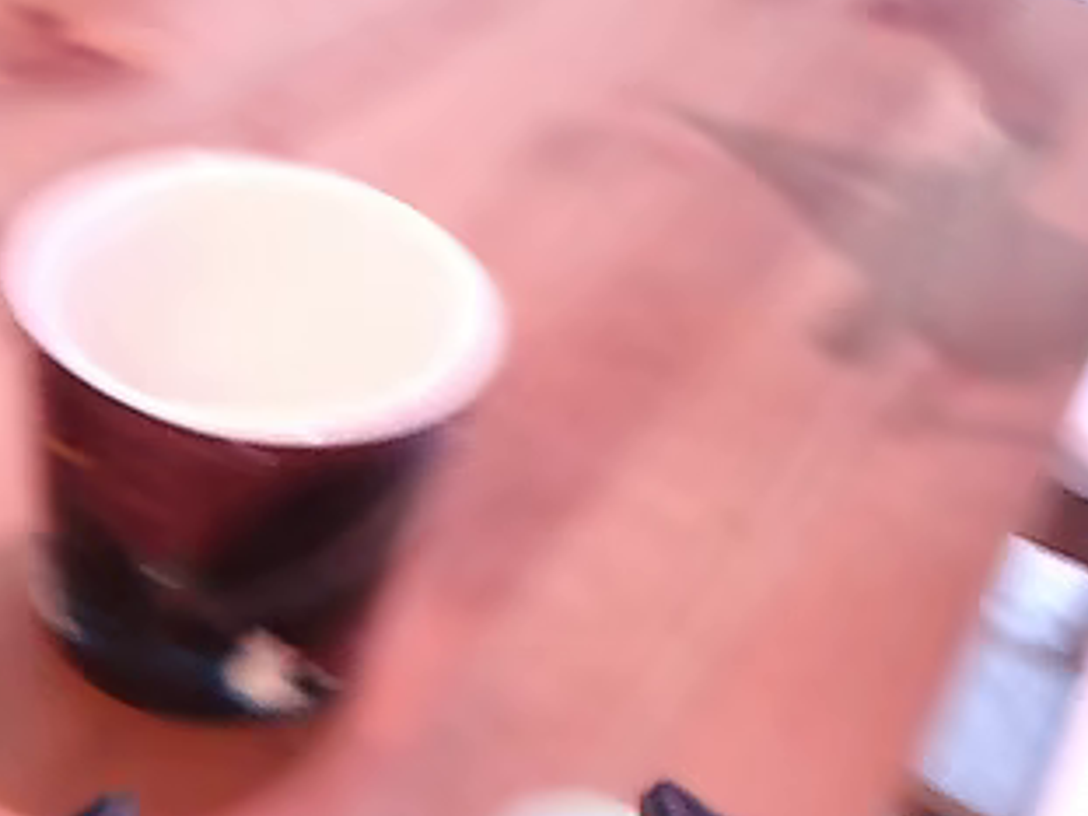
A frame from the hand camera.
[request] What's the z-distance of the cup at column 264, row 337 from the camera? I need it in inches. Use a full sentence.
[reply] From the viewpoint of this photo, the cup at column 264, row 337 is 12.5 in away.
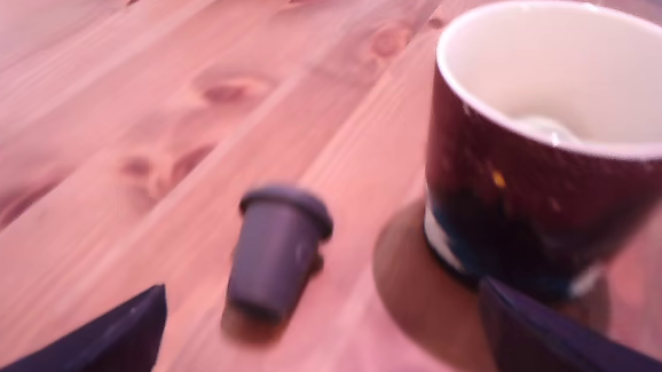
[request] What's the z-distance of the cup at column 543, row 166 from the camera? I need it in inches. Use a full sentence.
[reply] From the viewpoint of this photo, the cup at column 543, row 166 is 5.4 in away.
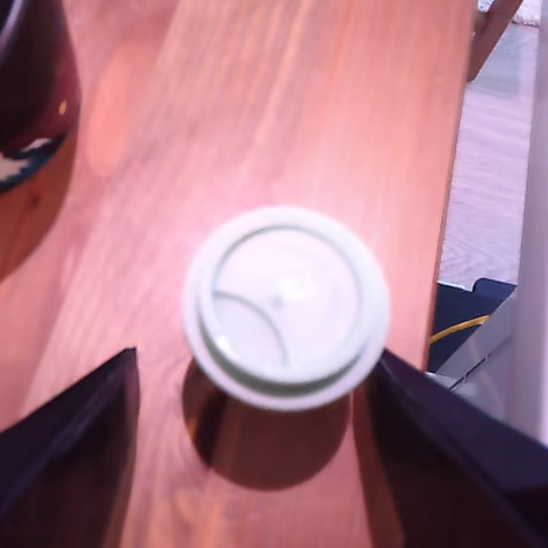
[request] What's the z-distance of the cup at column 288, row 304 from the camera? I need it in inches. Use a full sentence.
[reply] From the viewpoint of this photo, the cup at column 288, row 304 is 4.1 in away.
